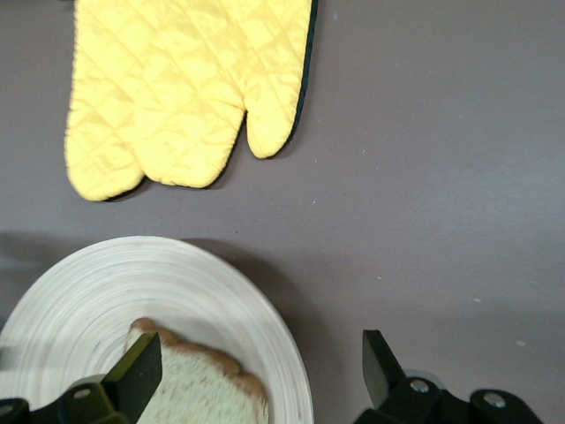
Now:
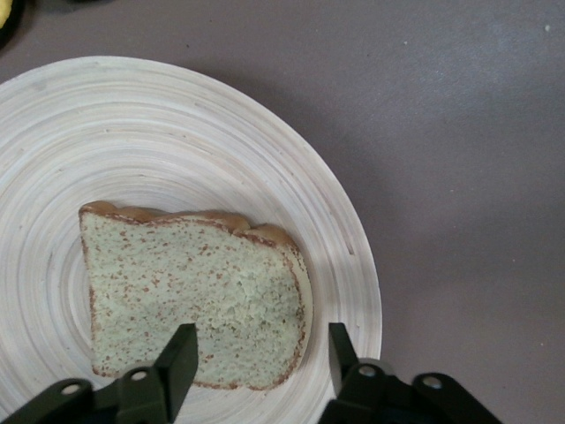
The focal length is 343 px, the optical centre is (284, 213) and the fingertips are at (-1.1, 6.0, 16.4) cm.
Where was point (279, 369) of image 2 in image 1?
out of view
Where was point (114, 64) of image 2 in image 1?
[186, 247]
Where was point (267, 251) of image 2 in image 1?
[244, 397]
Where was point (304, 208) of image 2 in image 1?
[277, 373]
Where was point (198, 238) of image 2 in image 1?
[201, 371]
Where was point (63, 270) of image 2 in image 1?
[102, 356]
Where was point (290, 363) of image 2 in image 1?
out of view
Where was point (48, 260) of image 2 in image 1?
[95, 346]
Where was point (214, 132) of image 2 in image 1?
[233, 304]
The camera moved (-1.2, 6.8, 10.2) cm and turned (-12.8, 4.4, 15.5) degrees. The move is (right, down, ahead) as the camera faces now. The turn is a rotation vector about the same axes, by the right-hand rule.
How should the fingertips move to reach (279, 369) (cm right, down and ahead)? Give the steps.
Same point in image 1: out of view, so can't triangulate
Depth by eye ≈ 20.4 cm
Right of the camera = (x - centre x) · depth / focal length = (279 - 284) · 20.4 / 343 = -0.3 cm
Down from the camera = (y - centre y) · depth / focal length = (369 - 213) · 20.4 / 343 = 9.3 cm
From the fingertips = (right, down, depth) - fingertips = (-0.3, 9.3, 20.4) - (-1.1, 6.0, 16.4) = (0.8, 3.3, 4.0) cm
If I closed now, would that point be between the fingertips? no
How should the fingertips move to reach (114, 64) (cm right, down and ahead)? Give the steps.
Same point in image 1: (186, 247)
Lens distortion: small
Corrected for the turn = (186, 247) rotated by (12.8, -4.4, -15.5) degrees = (160, 200)
Shift in y = 200 - 64 = 136 px
Pixels from centre = 200 - 213 = -13 px
Depth = (focal length · move down - pixels from centre · move ahead) / shift = (343 · 6.8 - (-13) · 10.2) / 136 = (2332.4 - (-132.6)) / 136 = 2465 / 136 = 18.1 cm
Right of the camera = (x - centre x) · depth / focal length = (114 - 284) · 18.1 / 343 = -9.0 cm
Down from the camera = (y - centre y) · depth / focal length = (64 - 213) · 18.1 / 343 = -7.9 cm
From the fingertips = (right, down, depth) - fingertips = (-9.0, -7.9, 18.1) - (-1.1, 6.0, 16.4) = (-7.9, -13.9, 1.7) cm
If I closed now, would that point be between the fingertips? no
